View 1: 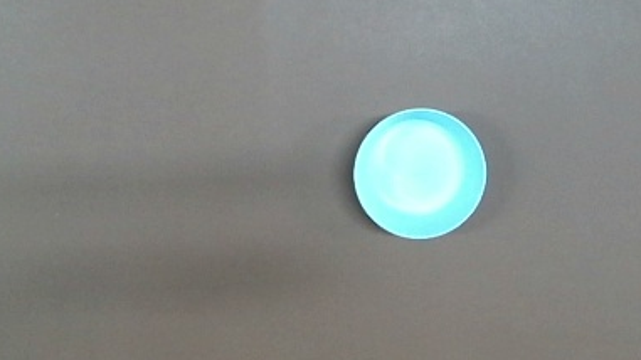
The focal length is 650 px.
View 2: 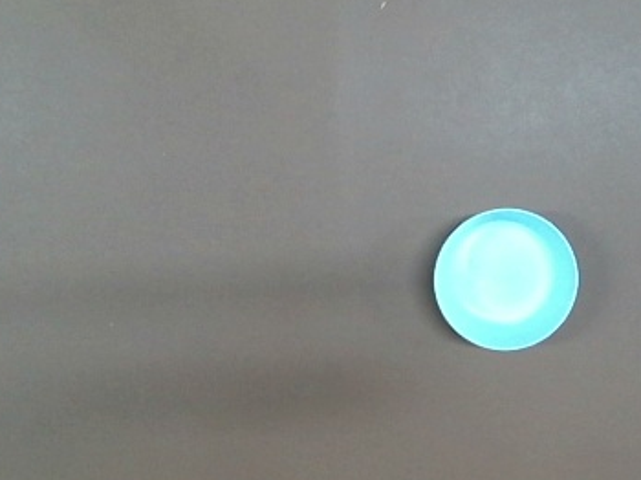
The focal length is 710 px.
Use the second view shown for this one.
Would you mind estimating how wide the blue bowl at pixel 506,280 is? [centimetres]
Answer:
12.5 cm.
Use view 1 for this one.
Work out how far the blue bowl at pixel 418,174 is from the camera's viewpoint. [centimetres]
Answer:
62.8 cm.
